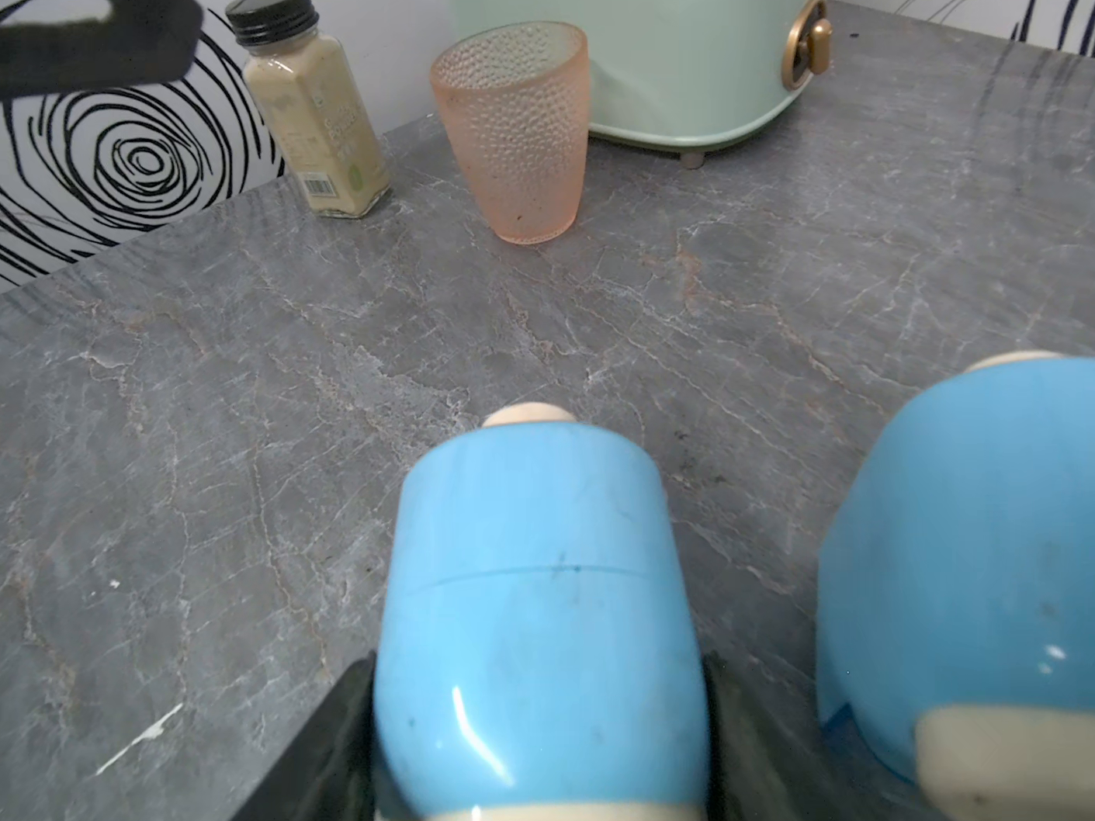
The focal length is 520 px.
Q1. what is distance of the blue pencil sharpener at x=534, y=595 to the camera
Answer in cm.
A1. 7.9 centimeters.

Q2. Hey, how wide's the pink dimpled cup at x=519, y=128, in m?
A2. 0.065 meters.

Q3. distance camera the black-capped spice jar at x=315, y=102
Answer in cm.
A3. 27.8 centimeters.

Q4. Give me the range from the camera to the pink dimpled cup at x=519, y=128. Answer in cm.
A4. 22.7 centimeters.

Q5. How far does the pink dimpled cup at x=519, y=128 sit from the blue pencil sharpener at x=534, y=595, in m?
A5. 0.200 meters.

